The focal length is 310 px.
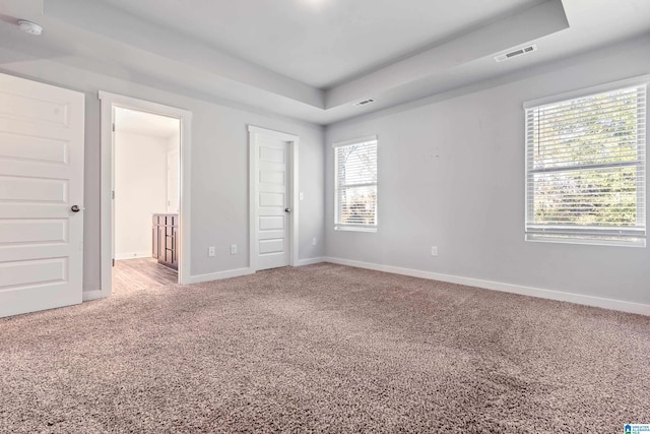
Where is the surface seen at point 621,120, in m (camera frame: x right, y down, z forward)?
(2.74, -0.89, 2.89)

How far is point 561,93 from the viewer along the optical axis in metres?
3.17

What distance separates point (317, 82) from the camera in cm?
434

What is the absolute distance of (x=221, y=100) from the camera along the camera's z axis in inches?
166

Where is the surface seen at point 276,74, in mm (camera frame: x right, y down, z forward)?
(-621, -1830, 4016)

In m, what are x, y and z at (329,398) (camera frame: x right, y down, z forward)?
(0.02, 0.88, 1.51)

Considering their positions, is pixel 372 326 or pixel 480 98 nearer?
pixel 372 326

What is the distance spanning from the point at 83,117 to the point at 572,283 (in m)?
5.14

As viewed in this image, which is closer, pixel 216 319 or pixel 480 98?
pixel 216 319

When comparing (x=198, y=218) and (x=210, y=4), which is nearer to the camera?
(x=210, y=4)

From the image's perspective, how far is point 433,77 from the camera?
11.7ft

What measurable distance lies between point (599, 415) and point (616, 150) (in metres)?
2.58

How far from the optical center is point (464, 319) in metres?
2.64

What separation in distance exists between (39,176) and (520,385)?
158 inches

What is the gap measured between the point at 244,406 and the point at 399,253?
3469mm

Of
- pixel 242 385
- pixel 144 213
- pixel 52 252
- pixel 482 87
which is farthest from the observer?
pixel 144 213

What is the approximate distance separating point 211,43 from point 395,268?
3.68 meters

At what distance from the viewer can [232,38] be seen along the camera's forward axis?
10.5 ft

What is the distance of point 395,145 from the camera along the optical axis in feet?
15.1

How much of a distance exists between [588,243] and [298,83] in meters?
3.82

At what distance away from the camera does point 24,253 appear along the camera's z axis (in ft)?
9.09

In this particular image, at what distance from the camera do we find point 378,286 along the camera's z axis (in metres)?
3.81

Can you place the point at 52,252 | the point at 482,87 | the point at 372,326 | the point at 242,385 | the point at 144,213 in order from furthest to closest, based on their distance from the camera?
the point at 144,213, the point at 482,87, the point at 52,252, the point at 372,326, the point at 242,385
